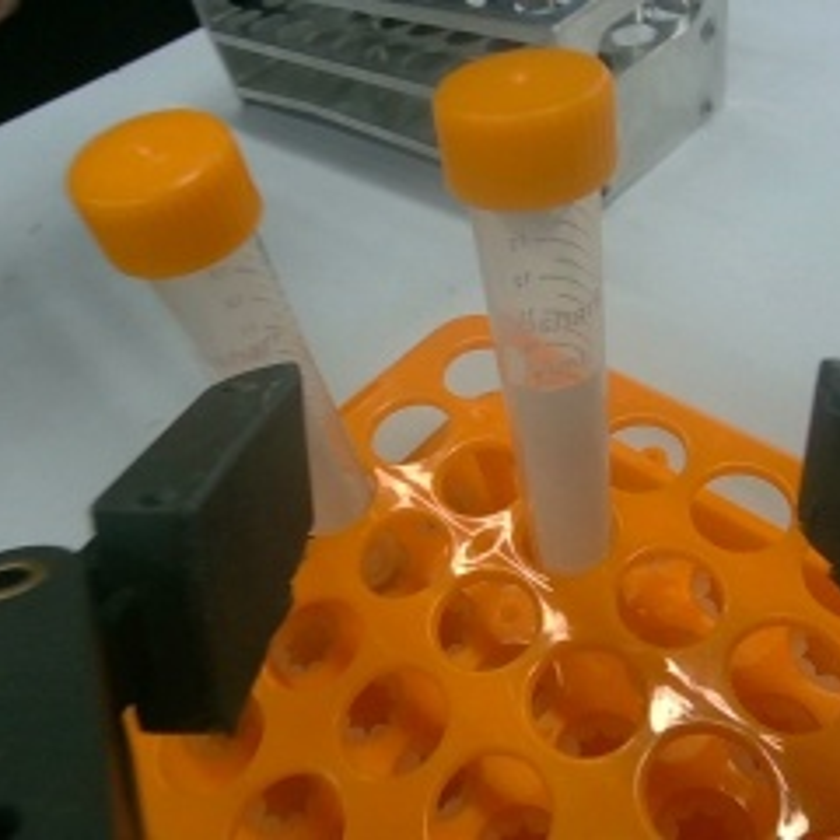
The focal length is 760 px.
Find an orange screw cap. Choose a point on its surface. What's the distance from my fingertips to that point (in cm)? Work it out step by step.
Where the fingertips would meet: at (563, 464), depth ≈ 11.2 cm
Orange screw cap: at (162, 187), depth ≈ 8.7 cm
Forward = object depth − fingertip depth = 8.7 − 11.2 = -2.5 cm
Right of the fingertips ≈ -4.8 cm
Down from the fingertips ≈ -3.3 cm
Total distance = √(forward² + right² + down²) = √((-2.5)² + (-4.8)² + (-3.3)²) = 6.3 cm
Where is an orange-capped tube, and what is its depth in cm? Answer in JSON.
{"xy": [526, 113], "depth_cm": 8.1}
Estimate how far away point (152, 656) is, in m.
0.069
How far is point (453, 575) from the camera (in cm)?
14.1
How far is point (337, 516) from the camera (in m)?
0.147
